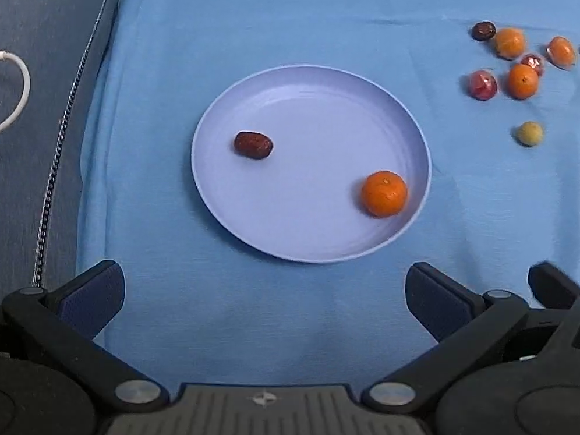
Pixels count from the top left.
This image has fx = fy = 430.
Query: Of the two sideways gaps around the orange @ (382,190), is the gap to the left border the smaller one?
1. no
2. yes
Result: 1
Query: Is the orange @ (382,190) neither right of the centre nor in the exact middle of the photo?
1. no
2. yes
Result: 1
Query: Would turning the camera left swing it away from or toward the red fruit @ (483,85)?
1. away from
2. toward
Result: 1
